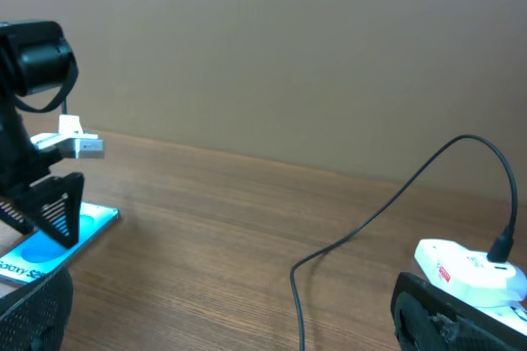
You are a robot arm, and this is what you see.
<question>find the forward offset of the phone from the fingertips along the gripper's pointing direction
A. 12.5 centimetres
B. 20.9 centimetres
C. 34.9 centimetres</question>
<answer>B.</answer>
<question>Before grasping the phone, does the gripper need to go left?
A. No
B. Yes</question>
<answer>B.</answer>
